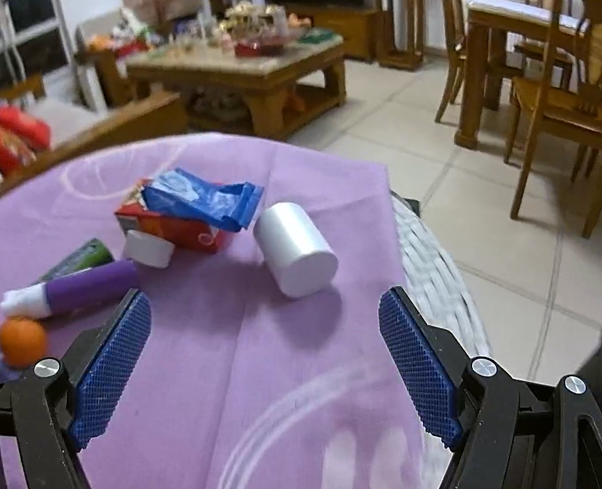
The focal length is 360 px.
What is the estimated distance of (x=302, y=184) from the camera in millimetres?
304

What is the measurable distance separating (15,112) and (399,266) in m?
1.843

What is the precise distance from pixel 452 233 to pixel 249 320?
1218 mm

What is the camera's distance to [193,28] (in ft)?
7.230

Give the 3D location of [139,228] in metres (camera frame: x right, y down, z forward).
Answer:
(-0.122, -0.011, 0.254)

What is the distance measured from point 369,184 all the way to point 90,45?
11.120 feet

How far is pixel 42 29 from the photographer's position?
2270 millimetres

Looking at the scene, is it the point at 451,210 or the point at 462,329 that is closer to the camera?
the point at 462,329

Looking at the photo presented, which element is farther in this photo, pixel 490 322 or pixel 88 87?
pixel 88 87

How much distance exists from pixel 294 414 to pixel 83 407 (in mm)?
123

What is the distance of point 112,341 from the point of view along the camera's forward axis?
0.083 metres

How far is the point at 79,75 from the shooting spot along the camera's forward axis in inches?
97.91

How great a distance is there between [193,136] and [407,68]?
2.849 metres

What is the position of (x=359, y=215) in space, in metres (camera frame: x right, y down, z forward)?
(0.043, -0.020, 0.261)

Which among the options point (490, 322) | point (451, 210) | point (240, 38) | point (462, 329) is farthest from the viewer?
point (240, 38)

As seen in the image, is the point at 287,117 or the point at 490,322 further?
the point at 287,117

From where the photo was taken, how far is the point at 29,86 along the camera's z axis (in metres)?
1.980

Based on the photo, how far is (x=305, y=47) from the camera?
1.751 meters

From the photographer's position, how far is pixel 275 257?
8.48 inches

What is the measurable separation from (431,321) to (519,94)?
4.880 feet

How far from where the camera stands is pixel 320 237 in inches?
8.68

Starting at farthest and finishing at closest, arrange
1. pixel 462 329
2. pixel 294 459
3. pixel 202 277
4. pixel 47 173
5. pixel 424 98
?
1. pixel 424 98
2. pixel 47 173
3. pixel 202 277
4. pixel 462 329
5. pixel 294 459

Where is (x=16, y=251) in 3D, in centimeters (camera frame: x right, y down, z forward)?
(-29.0, 1.6, 28.4)
